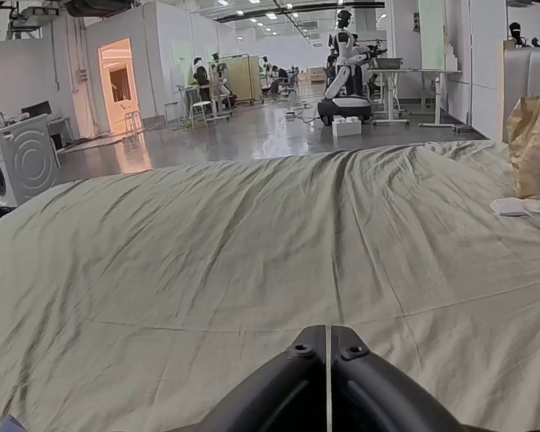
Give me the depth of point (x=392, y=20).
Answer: 448.1 centimetres
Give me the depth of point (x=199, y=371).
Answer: 31.6 centimetres
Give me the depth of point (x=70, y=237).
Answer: 68.9 centimetres
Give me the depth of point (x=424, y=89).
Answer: 440.5 centimetres
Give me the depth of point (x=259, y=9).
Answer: 638.7 centimetres
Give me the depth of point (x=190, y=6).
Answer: 644.8 centimetres
